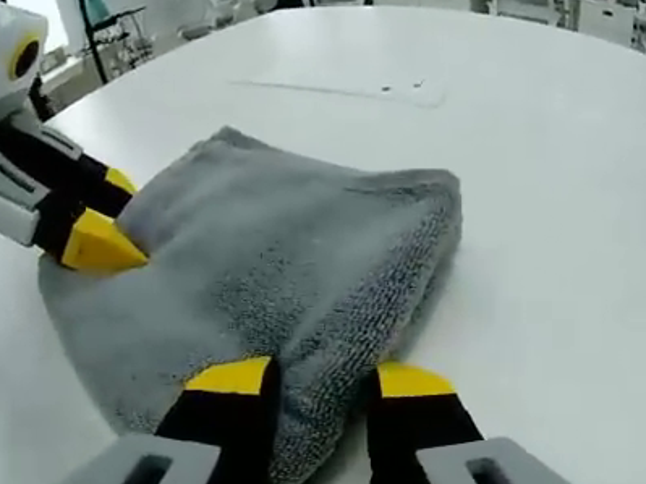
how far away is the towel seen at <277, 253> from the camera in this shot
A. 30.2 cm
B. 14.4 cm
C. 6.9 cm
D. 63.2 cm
B. 14.4 cm
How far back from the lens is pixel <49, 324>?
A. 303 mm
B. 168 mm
B. 168 mm
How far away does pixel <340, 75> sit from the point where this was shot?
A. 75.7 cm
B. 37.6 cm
B. 37.6 cm
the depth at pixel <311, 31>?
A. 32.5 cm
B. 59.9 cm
B. 59.9 cm
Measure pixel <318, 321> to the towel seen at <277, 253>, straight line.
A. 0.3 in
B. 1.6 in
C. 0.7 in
B. 1.6 in
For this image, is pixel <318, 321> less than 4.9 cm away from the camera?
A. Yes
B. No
B. No
